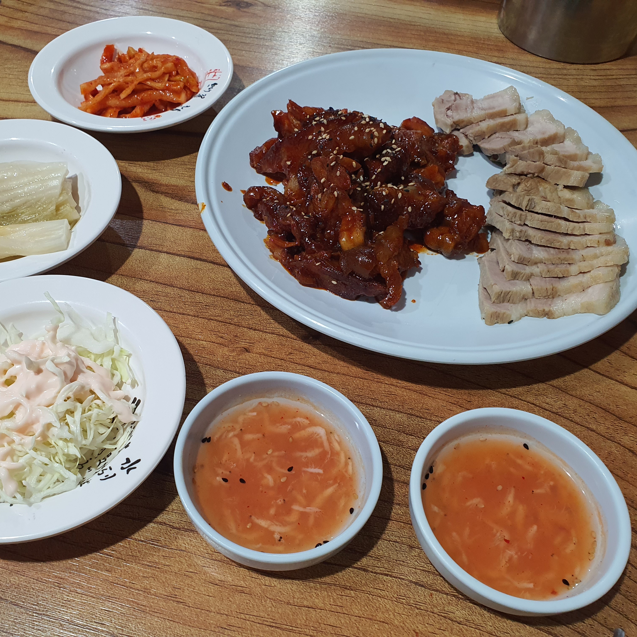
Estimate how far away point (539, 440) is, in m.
0.26
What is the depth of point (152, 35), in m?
0.46
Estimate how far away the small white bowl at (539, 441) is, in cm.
27.9
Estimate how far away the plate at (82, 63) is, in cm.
47.1
